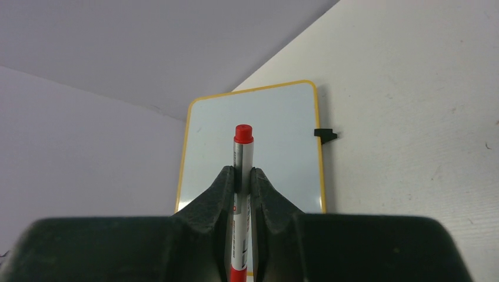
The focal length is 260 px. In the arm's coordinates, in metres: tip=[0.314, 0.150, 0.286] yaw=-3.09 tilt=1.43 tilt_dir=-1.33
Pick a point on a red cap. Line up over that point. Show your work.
Red cap: pixel (243, 138)
Where the gripper would land: (435, 218)
Gap right in the picture ~ 0.020 m, after correcting for the viewing angle (in raw pixels, the point is left of the landing spot)
Gap up in the picture ~ 0.010 m
Picture right, in the arm's axes = (cos(yaw), sin(yaw)) = (cos(-3.09), sin(-3.09)) = (-0.999, -0.052)
Picture up, in the arm's axes = (-sin(yaw), cos(yaw)) = (0.052, -0.999)
Move = gap right * picture right + gap up * picture up = 0.020 * (-0.999, -0.052) + 0.010 * (0.052, -0.999) = (-0.019, -0.011) m
Goal = tip + move = (0.314, 0.150) + (-0.019, -0.011) = (0.295, 0.139) m
Distance to move = sqrt((-0.019)**2 + (-0.011)**2) = 0.022 m
Lined up before the move (within 0.02 m)? 0.022 >= 0.02, so no
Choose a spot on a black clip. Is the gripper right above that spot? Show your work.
Black clip: pixel (325, 133)
Where the gripper would land: (435, 218)
Gap right in the picture ~ -0.118 m
Gap up in the picture ~ 0.157 m
Picture right, in the arm's axes = (cos(yaw), sin(yaw)) = (cos(-3.09), sin(-3.09)) = (-0.999, -0.052)
Picture up, in the arm's axes = (-sin(yaw), cos(yaw)) = (0.052, -0.999)
Move = gap right * picture right + gap up * picture up = -0.118 * (-0.999, -0.052) + 0.157 * (0.052, -0.999) = (0.126, -0.151) m
Goal = tip + move = (0.314, 0.150) + (0.126, -0.151) = (0.440, -0.001) m
Distance to move = sqrt(0.126**2 + (-0.151)**2) = 0.197 m
Lined up (within 0.02 m)? 0.197 >= 0.02, so no
